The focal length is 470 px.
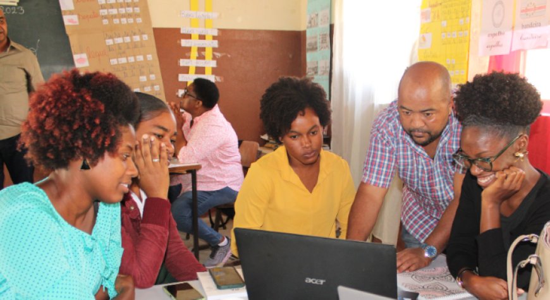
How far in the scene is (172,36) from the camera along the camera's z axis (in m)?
5.44

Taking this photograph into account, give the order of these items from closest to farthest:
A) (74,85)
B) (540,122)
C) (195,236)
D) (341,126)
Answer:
1. (74,85)
2. (540,122)
3. (195,236)
4. (341,126)

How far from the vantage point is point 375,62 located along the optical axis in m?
4.17

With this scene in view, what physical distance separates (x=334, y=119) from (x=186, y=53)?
194cm

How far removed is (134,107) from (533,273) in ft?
3.74

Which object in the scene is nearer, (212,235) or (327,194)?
(327,194)

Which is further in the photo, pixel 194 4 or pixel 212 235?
pixel 194 4

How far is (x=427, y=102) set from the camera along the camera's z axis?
1917 millimetres

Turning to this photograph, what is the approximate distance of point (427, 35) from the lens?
11.3 ft

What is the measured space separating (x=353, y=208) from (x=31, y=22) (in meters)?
4.22

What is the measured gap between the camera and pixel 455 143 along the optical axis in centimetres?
204

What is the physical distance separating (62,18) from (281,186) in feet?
13.0

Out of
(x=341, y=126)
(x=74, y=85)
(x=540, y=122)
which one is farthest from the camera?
(x=341, y=126)

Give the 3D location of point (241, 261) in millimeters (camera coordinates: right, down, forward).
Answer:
(-90, 300, 1281)

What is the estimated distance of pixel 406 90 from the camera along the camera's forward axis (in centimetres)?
196

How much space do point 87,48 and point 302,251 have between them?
460cm

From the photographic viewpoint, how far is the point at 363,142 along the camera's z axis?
4.39 meters

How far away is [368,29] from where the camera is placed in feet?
13.9

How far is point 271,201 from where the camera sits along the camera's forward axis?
2.06 m

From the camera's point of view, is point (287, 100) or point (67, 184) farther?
point (287, 100)

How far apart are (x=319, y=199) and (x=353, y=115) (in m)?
2.60

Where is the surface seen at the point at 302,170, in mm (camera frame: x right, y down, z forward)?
(124, 91, 2131)

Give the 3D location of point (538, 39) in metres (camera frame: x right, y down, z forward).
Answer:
(1.38, -0.58, 2.48)
